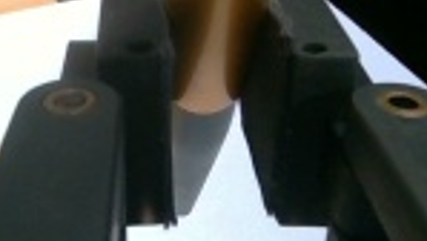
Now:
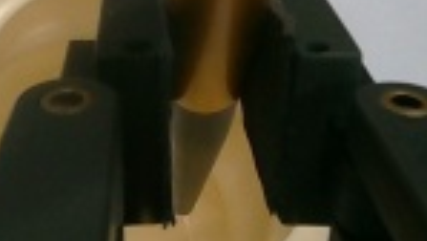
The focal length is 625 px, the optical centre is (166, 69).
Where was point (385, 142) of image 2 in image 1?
on the gripper
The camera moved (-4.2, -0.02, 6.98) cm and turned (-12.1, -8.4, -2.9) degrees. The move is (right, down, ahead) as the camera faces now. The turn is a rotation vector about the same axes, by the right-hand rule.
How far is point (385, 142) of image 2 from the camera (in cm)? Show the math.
In image 1: it moves with the camera, so can't triangulate
Depth by eye ≈ 7.3 cm
